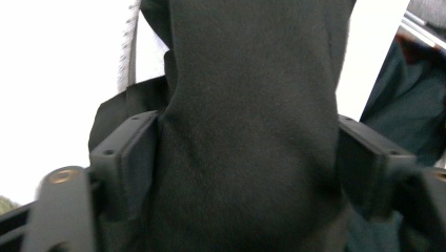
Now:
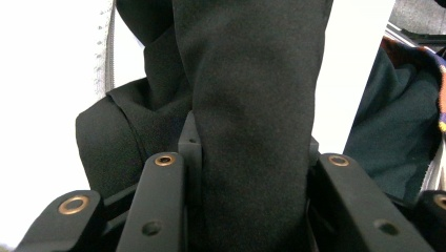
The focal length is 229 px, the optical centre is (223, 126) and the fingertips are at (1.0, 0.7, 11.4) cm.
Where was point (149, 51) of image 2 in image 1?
[168, 57]
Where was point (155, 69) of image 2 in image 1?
[171, 74]
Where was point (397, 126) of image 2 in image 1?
[402, 124]
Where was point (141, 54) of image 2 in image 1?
[161, 54]
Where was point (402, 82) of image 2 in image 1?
[412, 78]
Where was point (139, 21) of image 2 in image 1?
[161, 25]
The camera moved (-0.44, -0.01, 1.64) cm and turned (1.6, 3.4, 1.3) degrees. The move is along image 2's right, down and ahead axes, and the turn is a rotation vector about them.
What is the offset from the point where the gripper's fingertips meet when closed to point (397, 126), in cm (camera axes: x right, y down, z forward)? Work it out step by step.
Match in image 1: (402, 124)
Lens distortion: small
Without the rotation = (402, 124) rotated by (-1.6, -3.4, -1.3) degrees = (381, 127)
Disparity in x = 381 − 397 = -16 px
Pixels from centre = 381 − 223 = 158 px
Depth = (focal length × move right − pixels from centre × move ahead) / disparity = (229 × (-0.44) − 158 × 1.64) / (-16) = (-100.76 − 259.12) / (-16) = -359.88 / (-16) = 22.5 cm
Right of the camera ≈ 17.3 cm
Down from the camera ≈ 0.0 cm
From the fingertips = (right, down, depth) − fingertips = (17.3, 0.0, 22.5) − (1.0, 0.7, 11.4) = (16.3, -0.7, 11.1) cm
Between the fingers? no
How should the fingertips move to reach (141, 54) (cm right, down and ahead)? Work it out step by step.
Match in image 1: (161, 54)
Lens distortion: small
Without the rotation = (161, 54) rotated by (-1.6, -3.4, -1.3) degrees = (145, 61)
Disparity in y = 61 − 54 = 7 px, too small to triangulate
Depth by eye ≈ 13.9 cm
Right of the camera = (x − centre x) × depth / focal length = (141 − 223) × 13.9 / 229 = -5.0 cm
Down from the camera = (y − centre y) × depth / focal length = (54 − 126) × 13.9 / 229 = -4.4 cm
From the fingertips = (right, down, depth) − fingertips = (-5.0, -4.4, 13.9) − (1.0, 0.7, 11.4) = (-6.0, -5.1, 2.5) cm
Between the fingers? no
